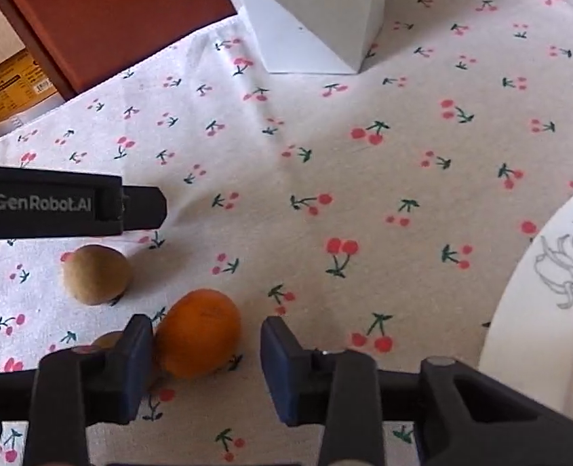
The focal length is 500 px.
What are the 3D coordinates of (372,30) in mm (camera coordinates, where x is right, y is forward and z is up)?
(51, 263, 110)

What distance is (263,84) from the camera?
281mm

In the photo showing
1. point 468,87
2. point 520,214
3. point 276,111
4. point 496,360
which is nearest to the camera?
point 496,360

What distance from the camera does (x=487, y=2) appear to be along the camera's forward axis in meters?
0.272

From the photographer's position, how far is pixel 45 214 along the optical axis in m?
0.125

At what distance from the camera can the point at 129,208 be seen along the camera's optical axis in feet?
0.578

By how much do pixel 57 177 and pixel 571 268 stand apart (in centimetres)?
16.2

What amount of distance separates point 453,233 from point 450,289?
0.024m

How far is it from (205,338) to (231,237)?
6.9cm

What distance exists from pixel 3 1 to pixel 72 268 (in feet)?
0.674

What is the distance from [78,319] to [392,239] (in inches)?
5.41

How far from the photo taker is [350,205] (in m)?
0.208

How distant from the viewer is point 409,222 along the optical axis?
195 mm

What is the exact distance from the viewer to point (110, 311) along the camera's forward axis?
20.6 centimetres

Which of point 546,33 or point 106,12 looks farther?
point 106,12

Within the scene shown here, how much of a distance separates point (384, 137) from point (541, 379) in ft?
0.428

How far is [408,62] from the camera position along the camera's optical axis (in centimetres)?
25.5

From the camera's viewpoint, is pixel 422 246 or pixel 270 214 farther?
pixel 270 214

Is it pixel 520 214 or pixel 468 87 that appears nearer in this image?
pixel 520 214

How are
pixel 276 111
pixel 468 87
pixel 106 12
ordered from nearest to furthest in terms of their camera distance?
pixel 468 87 → pixel 276 111 → pixel 106 12

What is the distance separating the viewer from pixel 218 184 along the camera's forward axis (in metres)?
0.235

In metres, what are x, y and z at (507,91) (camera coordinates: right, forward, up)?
(0.109, 0.222, 0.065)

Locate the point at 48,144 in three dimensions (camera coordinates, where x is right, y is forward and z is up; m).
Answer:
(-0.154, 0.300, 0.057)
